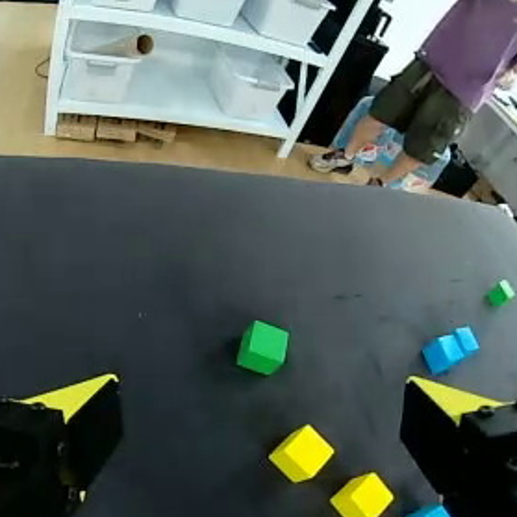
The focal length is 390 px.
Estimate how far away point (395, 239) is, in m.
0.515
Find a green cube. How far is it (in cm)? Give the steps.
Location: (262, 345)
Edges: (239, 340), (287, 356)
Size in the image = √((287 − 239)² + (356 − 340)²) = 51 px
True size ≈ 3.9 cm
Distance = focal length × true size / size in the image = 390 × 3.9 / 51 = 29.8 cm
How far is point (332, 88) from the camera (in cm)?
179.6
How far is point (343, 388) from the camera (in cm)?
32.8
